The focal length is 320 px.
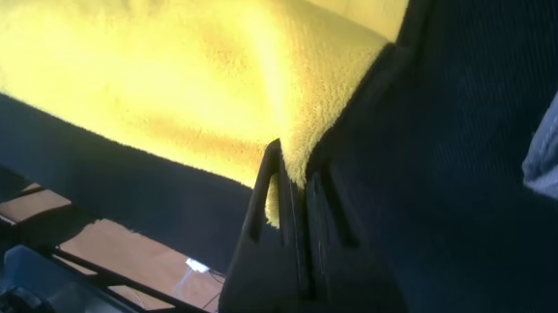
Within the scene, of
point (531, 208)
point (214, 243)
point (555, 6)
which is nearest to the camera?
point (555, 6)

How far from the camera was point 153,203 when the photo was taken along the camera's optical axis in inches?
10.81

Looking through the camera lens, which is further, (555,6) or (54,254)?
(54,254)

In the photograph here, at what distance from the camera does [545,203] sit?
0.553ft

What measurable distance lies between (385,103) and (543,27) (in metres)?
0.07

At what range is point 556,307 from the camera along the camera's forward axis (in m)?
0.19

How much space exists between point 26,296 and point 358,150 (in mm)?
415

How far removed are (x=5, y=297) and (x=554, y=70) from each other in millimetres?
536

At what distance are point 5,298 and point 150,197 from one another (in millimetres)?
258

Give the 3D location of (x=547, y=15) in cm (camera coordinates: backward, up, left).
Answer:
(-14.0, 6.1, -11.7)

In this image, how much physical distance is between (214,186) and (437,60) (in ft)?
0.56

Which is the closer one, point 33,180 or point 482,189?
point 482,189

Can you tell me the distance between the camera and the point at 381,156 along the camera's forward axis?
0.19m

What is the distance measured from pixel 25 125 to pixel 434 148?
0.35 metres

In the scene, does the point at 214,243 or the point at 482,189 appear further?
the point at 214,243

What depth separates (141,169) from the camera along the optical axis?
26.3cm

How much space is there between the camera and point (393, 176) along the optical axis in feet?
0.63

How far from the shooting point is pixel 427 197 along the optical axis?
0.622 feet

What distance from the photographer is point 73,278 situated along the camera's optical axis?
0.35m

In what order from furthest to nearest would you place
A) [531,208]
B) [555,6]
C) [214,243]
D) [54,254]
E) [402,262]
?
[54,254], [214,243], [402,262], [531,208], [555,6]

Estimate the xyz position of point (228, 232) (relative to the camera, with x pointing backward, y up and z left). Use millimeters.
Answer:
(-257, -63, 42)

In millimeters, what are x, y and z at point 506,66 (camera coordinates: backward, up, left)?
(-152, 43, -108)

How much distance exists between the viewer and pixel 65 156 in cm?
28.9
